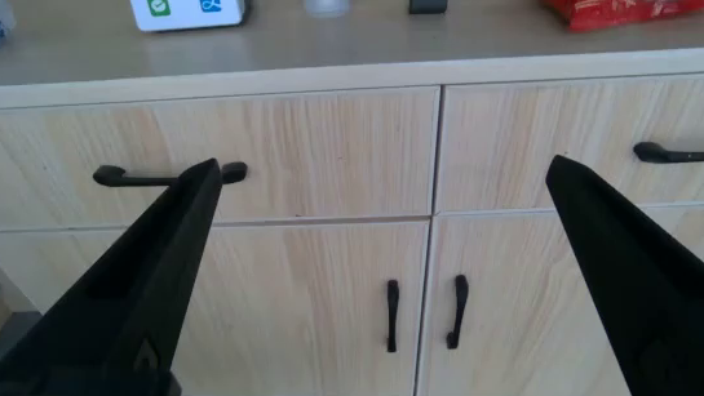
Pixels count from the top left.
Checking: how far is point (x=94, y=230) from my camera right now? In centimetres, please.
about 37 cm
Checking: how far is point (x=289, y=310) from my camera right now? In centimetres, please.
about 46 cm
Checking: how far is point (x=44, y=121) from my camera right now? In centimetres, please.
about 29 cm
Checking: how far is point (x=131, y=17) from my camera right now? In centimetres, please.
about 39 cm
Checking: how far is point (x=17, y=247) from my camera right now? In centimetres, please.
about 38 cm
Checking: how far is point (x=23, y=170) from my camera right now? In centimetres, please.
about 32 cm
